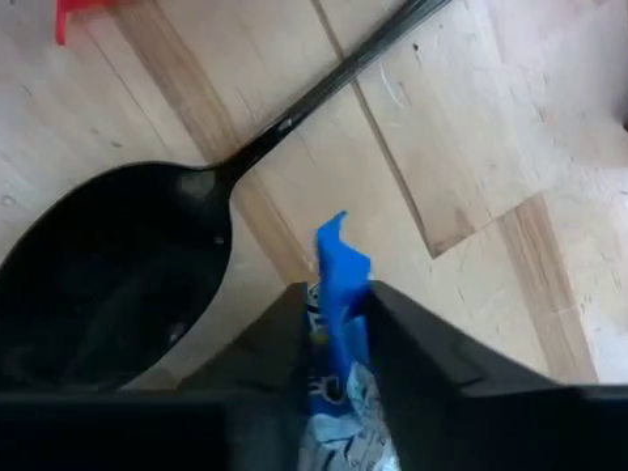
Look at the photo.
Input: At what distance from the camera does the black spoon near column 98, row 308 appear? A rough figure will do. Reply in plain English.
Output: The camera's distance to the black spoon near column 98, row 308 comes out to 103 millimetres.
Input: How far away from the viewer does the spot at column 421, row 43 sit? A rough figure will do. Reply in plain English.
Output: The image puts the spot at column 421, row 43 at a depth of 116 millimetres.
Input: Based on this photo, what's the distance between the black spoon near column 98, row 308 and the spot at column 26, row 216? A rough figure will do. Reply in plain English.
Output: The distance separating the black spoon near column 98, row 308 and the spot at column 26, row 216 is roughly 29 millimetres.
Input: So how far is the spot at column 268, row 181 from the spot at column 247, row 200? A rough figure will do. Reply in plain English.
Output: As the crow flies, the spot at column 268, row 181 to the spot at column 247, row 200 is 8 millimetres.
